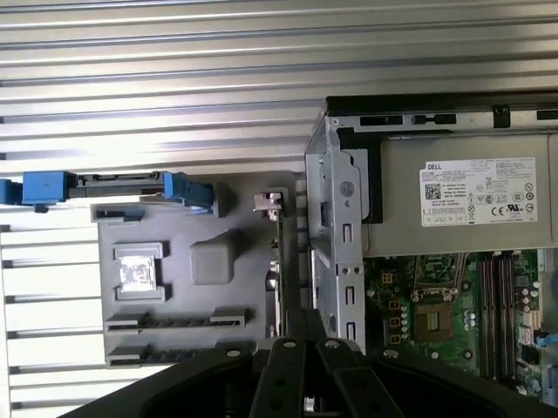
Q: How far from the camera would you say the spot at pixel (x=205, y=100) is? Use cm. Digits only.
A: 37.8
Q: Please estimate how far the spot at pixel (x=205, y=100) lies from the spot at pixel (x=261, y=286). Use cm. Digits only.
A: 21.2
Q: camera distance: the spot at pixel (x=514, y=70) less than the spot at pixel (x=150, y=399)? (Y/N)
A: N
Q: Let me know the depth of the spot at pixel (x=260, y=154). Use cm. Digits only.
A: 37.9
